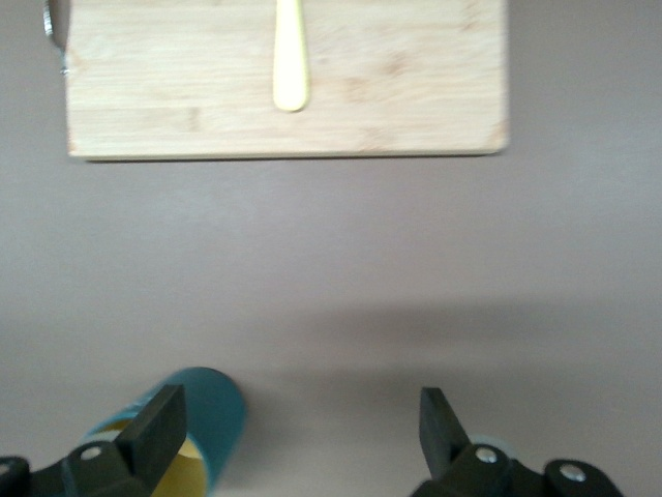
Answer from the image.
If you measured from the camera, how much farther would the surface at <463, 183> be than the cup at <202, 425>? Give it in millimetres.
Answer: 62
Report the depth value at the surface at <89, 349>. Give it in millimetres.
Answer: 325
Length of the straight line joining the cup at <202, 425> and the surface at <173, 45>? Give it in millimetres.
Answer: 274
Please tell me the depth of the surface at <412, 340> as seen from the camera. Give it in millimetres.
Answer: 319
